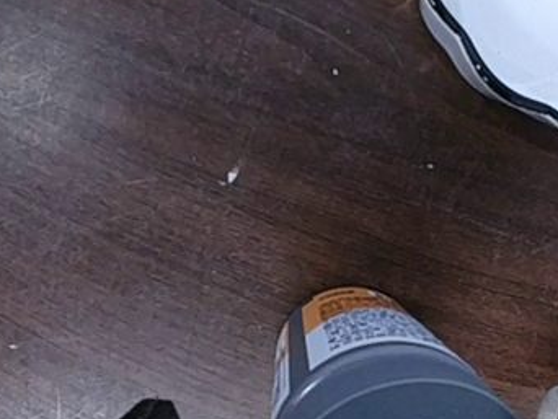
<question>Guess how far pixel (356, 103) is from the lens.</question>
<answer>Around 199 millimeters.</answer>
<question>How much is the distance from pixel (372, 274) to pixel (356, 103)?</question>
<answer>Best guess: 63 millimeters.</answer>
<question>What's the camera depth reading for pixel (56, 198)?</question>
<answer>Maybe 201 millimeters.</answer>
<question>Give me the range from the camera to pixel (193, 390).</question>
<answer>About 202 millimeters from the camera.</answer>
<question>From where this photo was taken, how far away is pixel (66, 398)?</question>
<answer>About 202 millimeters from the camera.</answer>
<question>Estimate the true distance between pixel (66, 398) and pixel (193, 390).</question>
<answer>53 millimeters</answer>
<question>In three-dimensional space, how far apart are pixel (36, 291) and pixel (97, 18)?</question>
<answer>My estimate is 107 millimeters.</answer>
